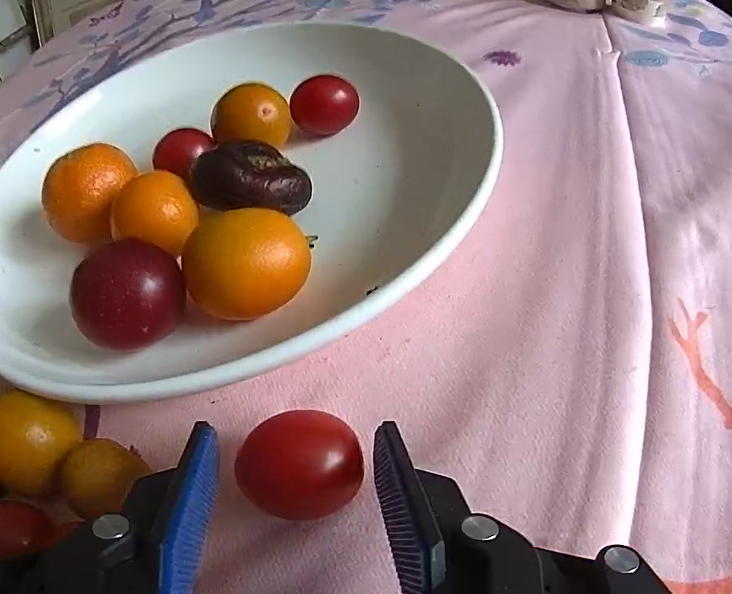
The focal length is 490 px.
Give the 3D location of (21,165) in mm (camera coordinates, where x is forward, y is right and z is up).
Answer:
(221, -194, 78)

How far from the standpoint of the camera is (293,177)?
0.179 m

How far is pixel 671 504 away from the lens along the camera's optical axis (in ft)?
0.367

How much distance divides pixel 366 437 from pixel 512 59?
0.882 feet

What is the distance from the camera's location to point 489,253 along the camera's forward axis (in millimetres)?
180

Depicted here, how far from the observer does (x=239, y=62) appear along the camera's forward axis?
10.75 inches

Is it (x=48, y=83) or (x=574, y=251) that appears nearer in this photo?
(x=574, y=251)

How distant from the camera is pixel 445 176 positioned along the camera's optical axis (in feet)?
0.595

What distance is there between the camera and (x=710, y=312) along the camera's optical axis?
5.90 inches

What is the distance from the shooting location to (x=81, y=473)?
0.371 feet

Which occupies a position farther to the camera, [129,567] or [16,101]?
[16,101]

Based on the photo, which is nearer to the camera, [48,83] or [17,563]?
[17,563]

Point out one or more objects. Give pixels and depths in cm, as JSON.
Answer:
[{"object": "single red plum", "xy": [300, 465], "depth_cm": 11.3}, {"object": "white oval plate", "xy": [406, 184], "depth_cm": 19.7}]

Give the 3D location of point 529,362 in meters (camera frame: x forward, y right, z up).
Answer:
(0.148, 0.052, -0.020)

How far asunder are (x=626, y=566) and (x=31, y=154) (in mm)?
317

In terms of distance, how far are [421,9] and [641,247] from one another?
0.307 m

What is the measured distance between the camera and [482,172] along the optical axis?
15.8 cm

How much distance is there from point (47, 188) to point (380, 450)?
17.5cm
